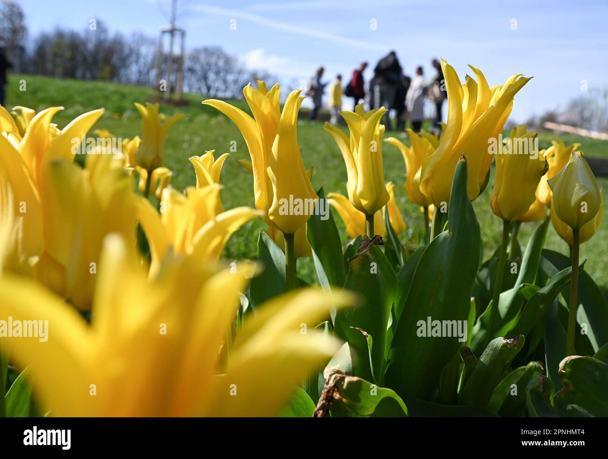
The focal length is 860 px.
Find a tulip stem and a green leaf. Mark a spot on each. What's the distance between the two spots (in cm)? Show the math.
Tulip stem: pixel (573, 292), depth ≈ 47.5 cm
Green leaf: pixel (437, 299), depth ≈ 44.9 cm
Offset across the image ≈ 7.9 cm
Depth offset = 47.5 - 44.9 = 2.6 cm
Total distance = √(offset across the image² + depth offset²) = √(7.9² + 2.6²) = 8.3 cm
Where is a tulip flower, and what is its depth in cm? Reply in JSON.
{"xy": [514, 196], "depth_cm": 49.8}
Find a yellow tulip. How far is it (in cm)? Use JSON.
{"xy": [274, 155], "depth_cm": 44.3}
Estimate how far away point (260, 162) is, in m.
0.457
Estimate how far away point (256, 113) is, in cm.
44.1
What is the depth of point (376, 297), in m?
0.462
